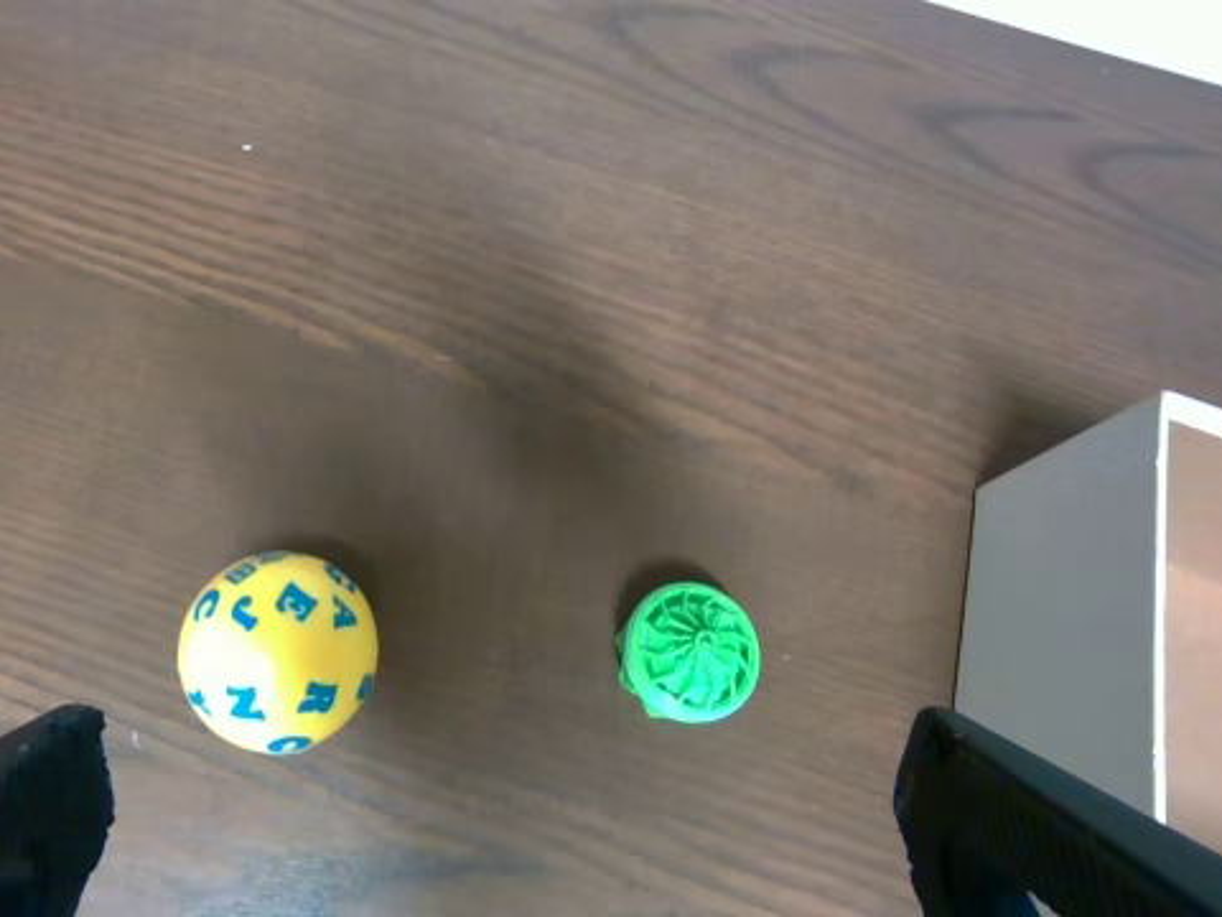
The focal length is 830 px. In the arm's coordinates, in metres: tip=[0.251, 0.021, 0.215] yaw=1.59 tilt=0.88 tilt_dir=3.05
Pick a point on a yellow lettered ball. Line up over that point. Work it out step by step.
Yellow lettered ball: pixel (278, 638)
Where the gripper would land: (402, 803)
Error right in the image ≈ -0.043 m
Error up in the image ≈ 0.045 m
Image right, in the arm's axes = (cos(yaw), sin(yaw)) = (cos(1.59), sin(1.59)) = (-0.019, 1.000)
Image up, in the arm's axes = (-sin(yaw), cos(yaw)) = (-1.000, -0.019)
Move = error right · image right + error up · image up = -0.043 · (-0.019, 1.000) + 0.045 · (-1.000, -0.019) = (-0.044, -0.044) m
Goal = tip + move = (0.251, 0.021) + (-0.044, -0.044) = (0.207, -0.023) m
Distance to move = √((-0.044)² + (-0.044)²) = 0.062 m
Lined up already (within 0.02 m)? 0.062 ≥ 0.02, so no
